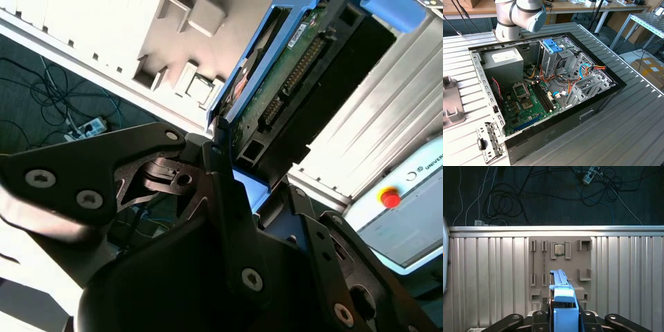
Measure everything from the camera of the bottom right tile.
**Give me the range from the camera to the ribbed metal table at <629, 270>.**
Approximately 0.473 m.

**Measure the straight-line distance from the grey holder tray at <538, 266> to the disk at <562, 297>.**
About 0.340 m, straight-line.

**Give me the range from the camera to the grey holder tray at <538, 266>.**
That's 0.451 m.

**If you measured from the camera, would the disk at <562, 297> or pixel <520, 230> be closer?**
The closer one is the disk at <562, 297>.

**Pick the farther one: pixel <471, 175> or pixel <468, 235>.**
Farther: pixel <471, 175>

**I need to know if pixel <619, 178> is closer than 0.6 m to the camera. (yes/no)**
no

**Is the camera more than 0.2 m away from pixel <555, 293>? (yes/no)**
no

